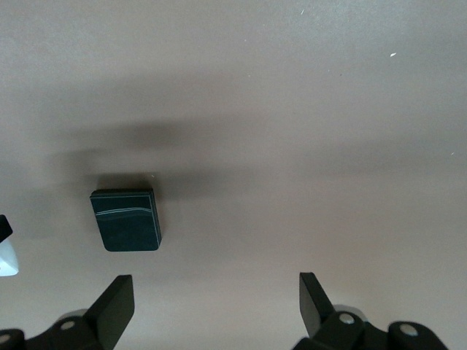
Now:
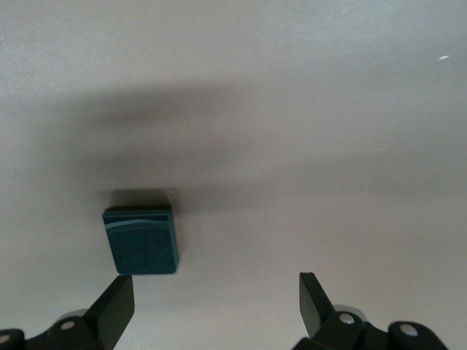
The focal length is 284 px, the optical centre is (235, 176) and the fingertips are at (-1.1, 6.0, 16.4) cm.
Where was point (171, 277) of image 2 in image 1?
[154, 253]
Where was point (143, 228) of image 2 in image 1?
[129, 208]
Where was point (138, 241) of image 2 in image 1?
[123, 220]
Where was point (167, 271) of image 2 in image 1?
[150, 248]
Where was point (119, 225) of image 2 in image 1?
[106, 206]
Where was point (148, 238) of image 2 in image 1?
[132, 217]
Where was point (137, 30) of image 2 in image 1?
[117, 29]
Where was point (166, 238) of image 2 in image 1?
[149, 217]
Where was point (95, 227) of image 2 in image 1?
[84, 208]
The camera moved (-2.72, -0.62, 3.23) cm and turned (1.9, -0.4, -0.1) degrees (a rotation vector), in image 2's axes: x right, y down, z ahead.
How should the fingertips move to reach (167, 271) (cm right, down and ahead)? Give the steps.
In image 1: (150, 248)
Lens distortion: small
Corrected for the turn = (150, 248) rotated by (-1.9, 0.4, 0.1) degrees = (151, 258)
Disparity in x = 151 - 167 = -16 px
Pixels from centre = 151 - 235 = -84 px
Depth = (focal length × move right - pixels from centre × move ahead) / disparity = (284 × (-2.72) - (-84) × 3.23) / (-16) = (-772.48 - (-271.32)) / (-16) = -501.16 / (-16) = 31.3 cm
Right of the camera = (x - centre x) × depth / focal length = (167 - 235) × 31.3 / 284 = -7.5 cm
Down from the camera = (y - centre y) × depth / focal length = (271 - 176) × 31.3 / 284 = 10.5 cm
From the fingertips = (right, down, depth) - fingertips = (-7.5, 10.5, 31.3) - (-1.1, 6.0, 16.4) = (-6.4, 4.5, 14.9) cm
If I closed now, would that point be between the fingertips? no
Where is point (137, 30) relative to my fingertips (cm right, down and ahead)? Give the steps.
In image 1: (117, 29)
Lens distortion: small
Corrected for the turn = (117, 29) rotated by (-1.9, 0.4, 0.1) degrees = (121, 41)
Disparity in x = 121 - 137 = -16 px
Pixels from centre = 121 - 235 = -114 px
Depth = (focal length × move right - pixels from centre × move ahead) / disparity = (284 × (-2.72) - (-114) × 3.23) / (-16) = (-772.48 - (-368.22)) / (-16) = -404.26 / (-16) = 25.3 cm
Right of the camera ≈ -8.8 cm
Down from the camera ≈ -13.2 cm
From the fingertips = (right, down, depth) - fingertips = (-8.8, -13.2, 25.3) - (-1.1, 6.0, 16.4) = (-7.7, -19.2, 8.9) cm
If I closed now, would that point be between the fingertips? no
